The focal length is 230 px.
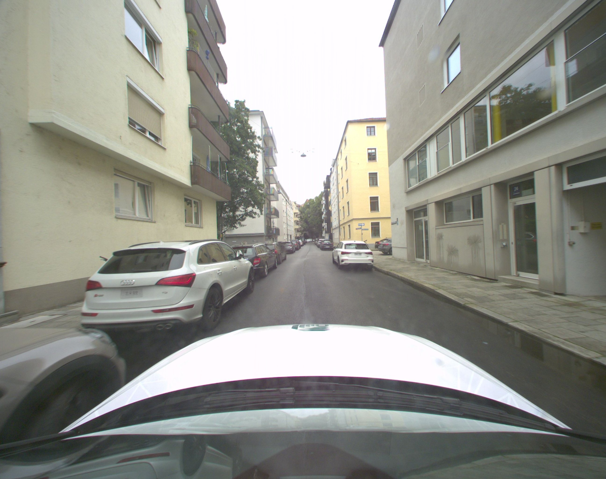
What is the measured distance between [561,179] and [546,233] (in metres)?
1.20

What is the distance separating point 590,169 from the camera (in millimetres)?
4532

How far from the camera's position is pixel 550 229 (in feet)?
17.0

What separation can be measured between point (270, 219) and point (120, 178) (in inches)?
1132

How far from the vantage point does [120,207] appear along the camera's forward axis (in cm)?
759

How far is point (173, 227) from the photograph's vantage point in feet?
33.2

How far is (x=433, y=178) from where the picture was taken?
32.7 feet

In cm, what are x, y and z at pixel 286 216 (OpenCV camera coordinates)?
(-544, -558, 6068)

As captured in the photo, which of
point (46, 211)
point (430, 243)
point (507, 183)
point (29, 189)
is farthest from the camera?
point (430, 243)

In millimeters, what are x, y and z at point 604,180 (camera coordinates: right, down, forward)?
(5677, -1088, 4336)

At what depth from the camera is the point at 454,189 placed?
8.58 meters

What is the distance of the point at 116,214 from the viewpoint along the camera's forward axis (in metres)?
7.20

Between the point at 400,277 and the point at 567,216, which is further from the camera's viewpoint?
the point at 400,277

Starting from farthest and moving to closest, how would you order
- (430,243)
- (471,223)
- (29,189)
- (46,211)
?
(430,243)
(471,223)
(46,211)
(29,189)

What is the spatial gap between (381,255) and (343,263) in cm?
833

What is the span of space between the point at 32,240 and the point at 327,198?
60.5 m

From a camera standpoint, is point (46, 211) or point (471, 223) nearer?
point (46, 211)

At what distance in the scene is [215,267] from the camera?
434 centimetres

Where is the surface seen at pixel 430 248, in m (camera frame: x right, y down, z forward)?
(5.64, 0.47, 10.39)

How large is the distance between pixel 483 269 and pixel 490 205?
2.01 metres

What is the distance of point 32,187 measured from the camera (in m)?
4.93

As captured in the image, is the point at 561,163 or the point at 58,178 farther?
the point at 58,178

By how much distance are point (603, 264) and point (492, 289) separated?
2215 millimetres
